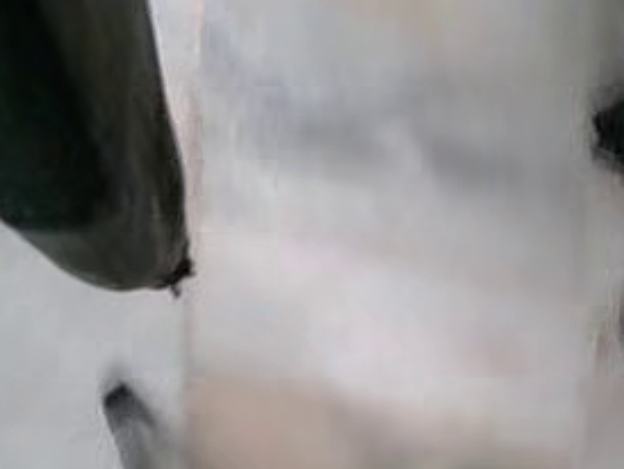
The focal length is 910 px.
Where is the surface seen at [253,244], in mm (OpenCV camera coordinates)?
(-40, 8, 663)

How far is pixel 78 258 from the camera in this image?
88 millimetres

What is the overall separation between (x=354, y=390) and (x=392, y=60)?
240 millimetres

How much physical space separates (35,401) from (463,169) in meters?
0.36

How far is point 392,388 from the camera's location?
676 mm

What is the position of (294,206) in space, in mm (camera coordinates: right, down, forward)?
(-11, -19, 658)

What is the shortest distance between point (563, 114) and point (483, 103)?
2.26 inches

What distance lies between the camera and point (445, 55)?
64.0 cm

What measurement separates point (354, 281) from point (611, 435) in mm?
239

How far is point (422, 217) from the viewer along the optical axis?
2.153ft

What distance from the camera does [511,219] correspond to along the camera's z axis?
25.76 inches

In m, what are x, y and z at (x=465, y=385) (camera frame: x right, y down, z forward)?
(0.116, 0.114, 0.674)

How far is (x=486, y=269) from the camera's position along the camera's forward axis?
0.66 metres

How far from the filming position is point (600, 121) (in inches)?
23.62

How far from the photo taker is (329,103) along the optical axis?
2.122 feet

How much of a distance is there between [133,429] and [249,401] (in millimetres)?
86

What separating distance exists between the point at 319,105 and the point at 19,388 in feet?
1.00

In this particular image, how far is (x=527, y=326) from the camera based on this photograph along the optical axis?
0.67 m
